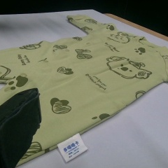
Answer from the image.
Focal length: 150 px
the small white care label at pixel column 73, row 151 grasp width = 2.5 cm
